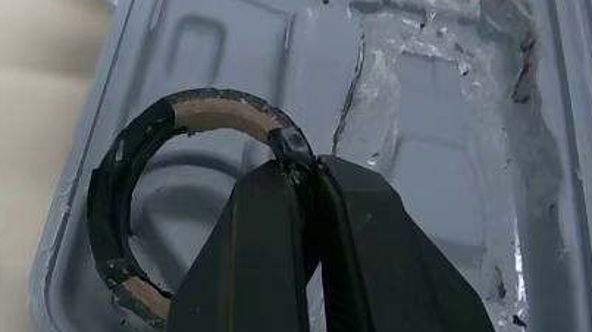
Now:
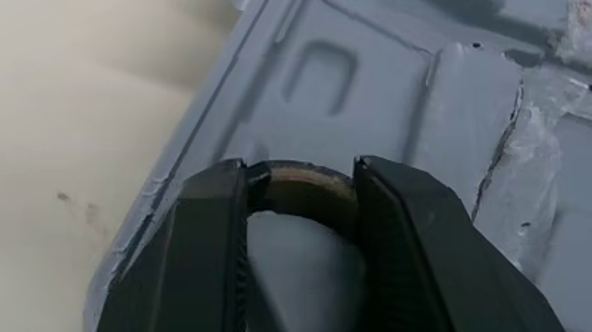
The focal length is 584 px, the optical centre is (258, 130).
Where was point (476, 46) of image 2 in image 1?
[325, 2]
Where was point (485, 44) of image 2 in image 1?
[333, 0]
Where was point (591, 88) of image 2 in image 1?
[421, 27]
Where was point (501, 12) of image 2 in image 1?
out of view
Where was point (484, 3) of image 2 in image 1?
out of view
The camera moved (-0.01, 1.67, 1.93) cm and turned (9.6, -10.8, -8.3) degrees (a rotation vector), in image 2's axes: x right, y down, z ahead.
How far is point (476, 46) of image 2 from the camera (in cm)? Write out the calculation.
Match in image 1: (325, 2)
Lens distortion: small
Corrected for the turn = (325, 2) rotated by (-9.6, 10.8, 8.3) degrees = (449, 118)
Disparity in y = 118 − 46 = 72 px
Pixels from centre = 118 − 130 = -12 px
Depth = (focal length × move down − pixels from centre × move ahead) / disparity = (584 × 1.67 − (-12) × 1.93) / 72 = (975.28 − (-23.16)) / 72 = 998.44 / 72 = 13.9 cm
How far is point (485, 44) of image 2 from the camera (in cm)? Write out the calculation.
Match in image 1: (333, 0)
Lens distortion: small
Corrected for the turn = (333, 0) rotated by (-9.6, 10.8, 8.3) degrees = (458, 117)
Disparity in y = 117 − 44 = 73 px
Pixels from centre = 117 − 130 = -13 px
Depth = (focal length × move down − pixels from centre × move ahead) / disparity = (584 × 1.67 − (-13) × 1.93) / 73 = (975.28 − (-25.09)) / 73 = 1000.37 / 73 = 13.7 cm
